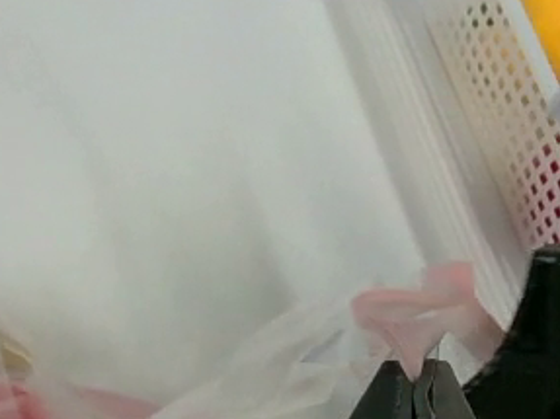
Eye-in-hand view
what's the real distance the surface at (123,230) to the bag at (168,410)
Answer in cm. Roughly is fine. In the real scene, the surface at (123,230) and the bag at (168,410) are separated by 9 centimetres, point to point.
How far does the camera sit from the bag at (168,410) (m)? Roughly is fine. The estimated depth of the bag at (168,410) from the camera is 0.34 metres.
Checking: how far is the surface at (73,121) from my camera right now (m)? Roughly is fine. The estimated depth of the surface at (73,121) from the camera is 0.40 metres.
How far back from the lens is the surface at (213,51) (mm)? The surface at (213,51) appears at a camera distance of 447 millimetres.
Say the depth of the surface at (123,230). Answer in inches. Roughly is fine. The camera is separated from the surface at (123,230) by 15 inches.
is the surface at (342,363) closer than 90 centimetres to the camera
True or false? True
